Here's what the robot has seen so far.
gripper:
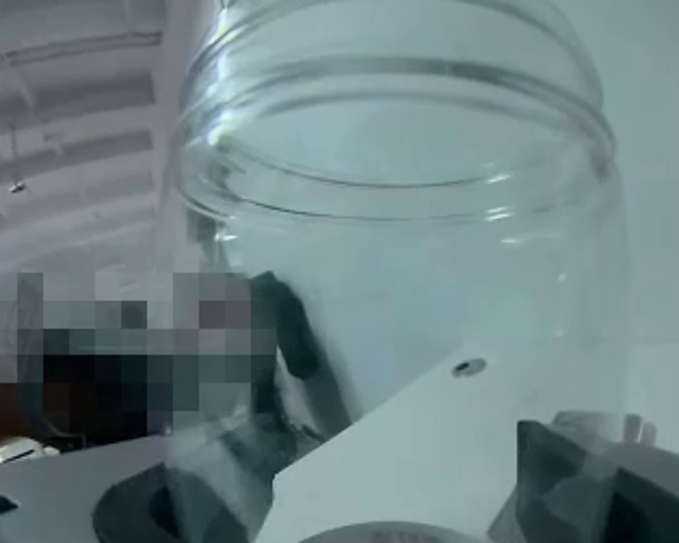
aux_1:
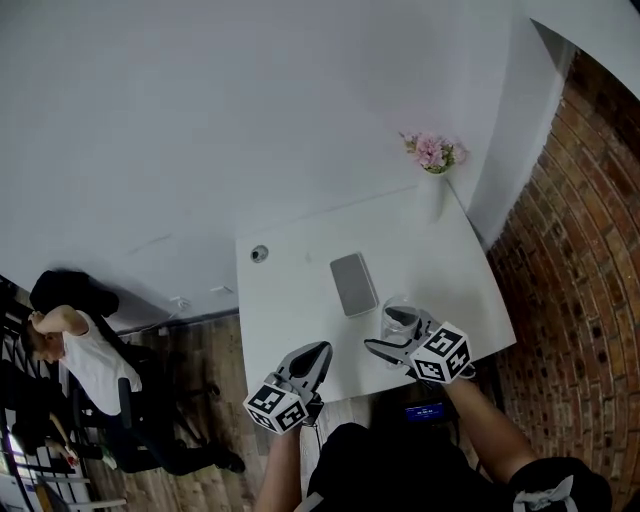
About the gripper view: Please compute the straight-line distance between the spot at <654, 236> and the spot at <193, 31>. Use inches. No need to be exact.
81

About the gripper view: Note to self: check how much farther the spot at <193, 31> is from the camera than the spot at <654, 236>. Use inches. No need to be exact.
45

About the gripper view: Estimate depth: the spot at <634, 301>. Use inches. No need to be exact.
14

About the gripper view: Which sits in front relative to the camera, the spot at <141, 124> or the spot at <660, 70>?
spot at <660, 70>

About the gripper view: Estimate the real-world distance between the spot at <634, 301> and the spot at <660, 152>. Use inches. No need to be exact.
9

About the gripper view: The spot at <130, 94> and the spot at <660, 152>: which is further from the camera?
spot at <130, 94>

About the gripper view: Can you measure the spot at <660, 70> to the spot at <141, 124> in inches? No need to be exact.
155

